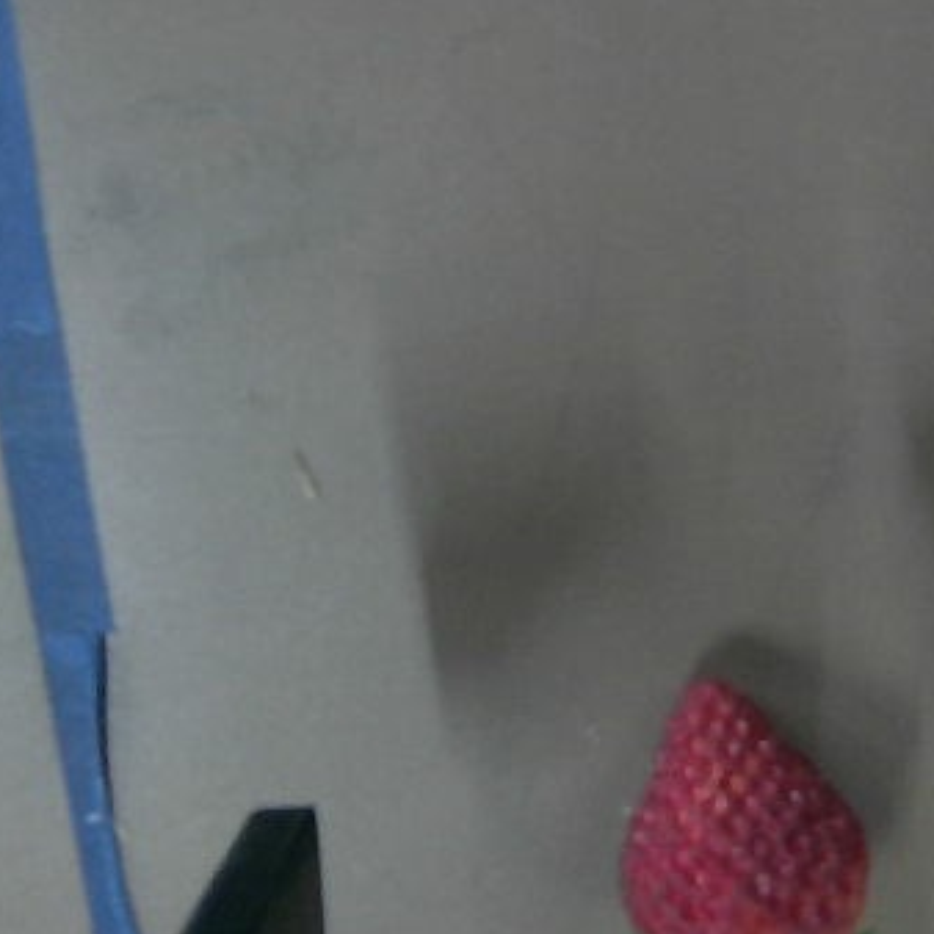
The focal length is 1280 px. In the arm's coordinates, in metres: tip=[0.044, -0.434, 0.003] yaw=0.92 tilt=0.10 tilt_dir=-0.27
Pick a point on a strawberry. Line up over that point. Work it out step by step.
Strawberry: pixel (744, 849)
Spot straight below the gripper: (701, 830)
Offset right in the picture ≈ 0.005 m
Offset up in the picture ≈ 0.002 m
Picture right, in the arm's axes = (cos(yaw), sin(yaw)) = (cos(0.92), sin(0.92)) = (0.606, 0.796)
Picture up, in the arm's axes = (-sin(yaw), cos(yaw)) = (-0.796, 0.606)
Move = offset right × picture right + offset up × picture up = 0.005 × (0.606, 0.796) + 0.002 × (-0.796, 0.606) = (0.001, 0.005) m
Target = tip + move = (0.044, -0.434) + (0.001, 0.005) = (0.045, -0.429) m
Length of the move = √(0.001² + 0.005²) = 0.005 m
Lined up to begin with (within 0.02 m)? 0.005 < 0.02, so yes
